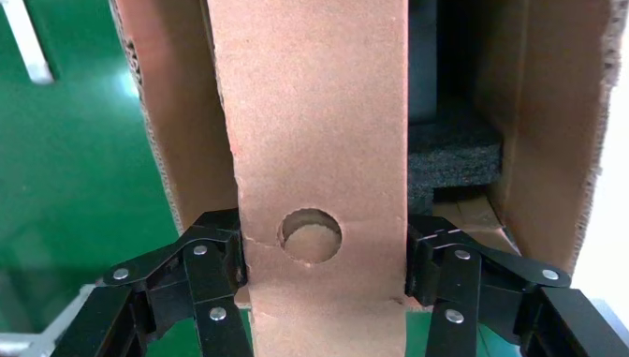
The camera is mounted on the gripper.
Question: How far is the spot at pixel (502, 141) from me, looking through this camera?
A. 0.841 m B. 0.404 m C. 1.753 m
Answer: B. 0.404 m

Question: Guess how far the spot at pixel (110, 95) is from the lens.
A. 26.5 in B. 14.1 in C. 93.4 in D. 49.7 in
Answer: D. 49.7 in

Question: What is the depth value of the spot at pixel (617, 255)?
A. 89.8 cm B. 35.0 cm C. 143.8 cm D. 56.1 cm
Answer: A. 89.8 cm

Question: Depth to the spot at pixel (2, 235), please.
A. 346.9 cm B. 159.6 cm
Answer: B. 159.6 cm

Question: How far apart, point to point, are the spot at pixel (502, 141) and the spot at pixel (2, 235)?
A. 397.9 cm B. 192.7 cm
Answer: B. 192.7 cm

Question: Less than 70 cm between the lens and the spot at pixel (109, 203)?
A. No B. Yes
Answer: A. No

